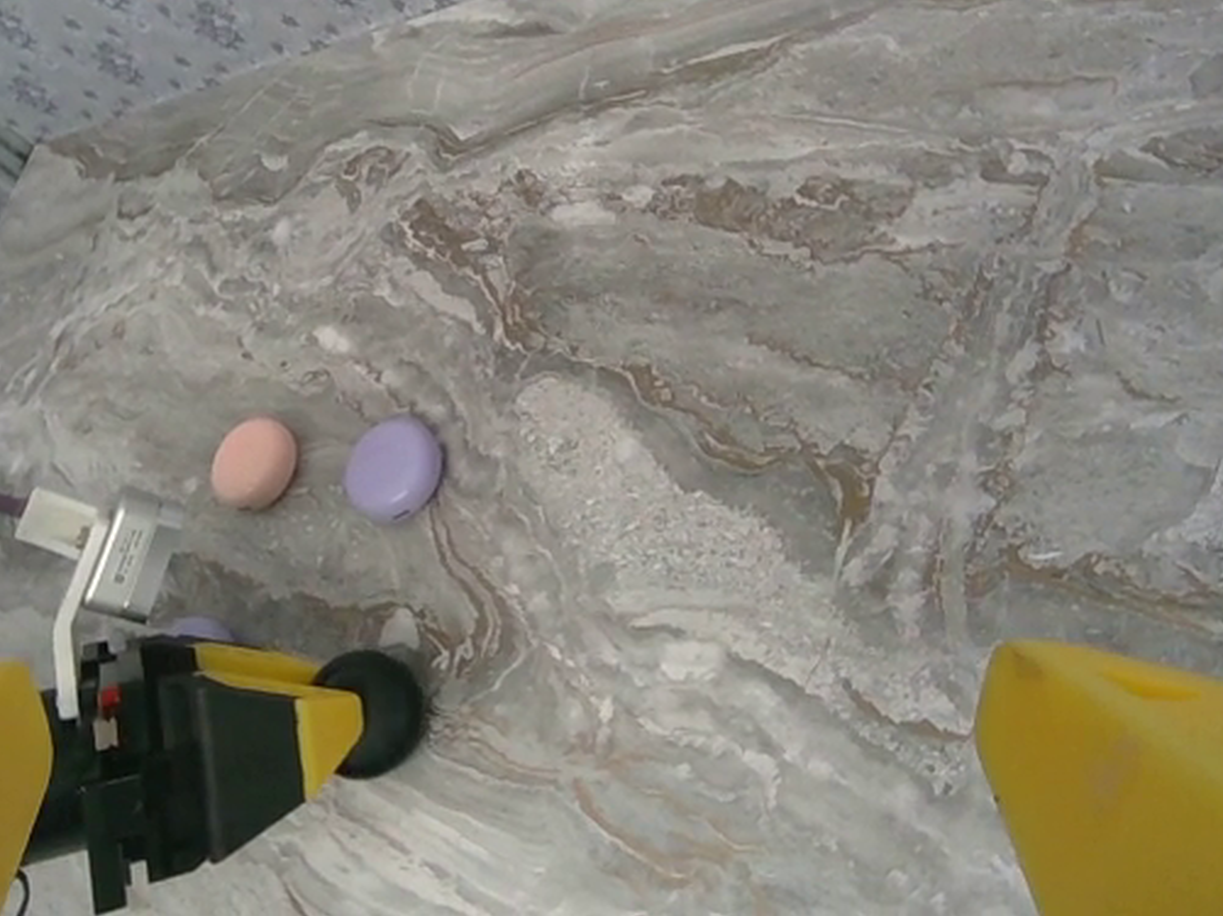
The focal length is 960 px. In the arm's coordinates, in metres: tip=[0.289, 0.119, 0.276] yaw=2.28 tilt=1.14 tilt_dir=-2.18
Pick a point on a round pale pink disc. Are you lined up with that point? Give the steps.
Round pale pink disc: at (257, 458)
Going straight down, the gripper lands at: (948, 911)
Offset right in the image ≈ -0.275 m
Offset up in the image ≈ 0.216 m
Image right, in the arm's axes = (cos(yaw), sin(yaw)) = (cos(2.28), sin(2.28)) = (-0.651, 0.759)
Image up, in the arm's axes = (-sin(yaw), cos(yaw)) = (-0.759, -0.651)
Move = offset right × image right + offset up × image up = -0.275 × (-0.651, 0.759) + 0.216 × (-0.759, -0.651) = (0.015, -0.349) m
New position = tip + move = (0.289, 0.119) + (0.015, -0.349) = (0.304, -0.230) m
Length of the move = √(0.015² + (-0.349)²) = 0.349 m
Lined up (within 0.02 m)? 0.349 ≥ 0.02, so no
